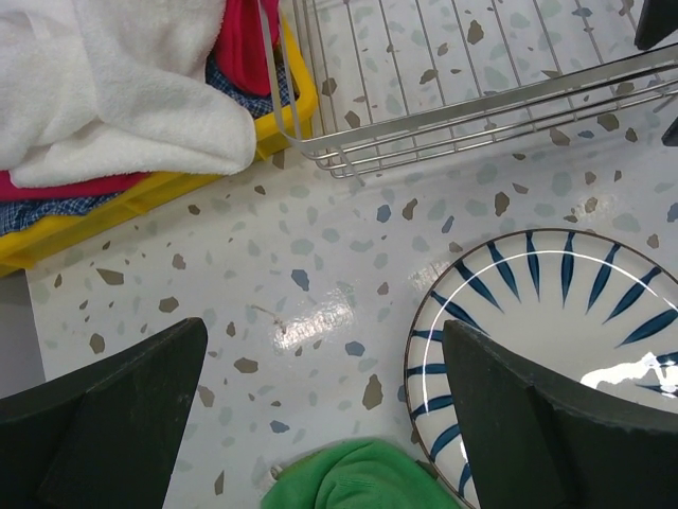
### nearer the camera? point 58,245 or point 56,42
point 56,42

### depth of point 273,362
Report lengths in cm.
around 34.1cm

### Along the viewing direction, how far away is point 443,213? Report lengths in cm.
around 34.2cm

### Estimate how far point 443,213 lies from point 273,362 in the physical scene. Report lengths in cm.
around 18.6cm

### Not the pixel distance, the real one: how far is point 52,83 from point 58,245? Report lengths in cm.
around 16.6cm

### From point 15,354, how far is point 56,42? Report lengths in cm.
around 29.1cm

### Let me know the depth of point 121,411. Report lengths in cm.
around 9.1cm

### Estimate the camera's range to point 15,354. Report lengths in cm.
around 39.2cm

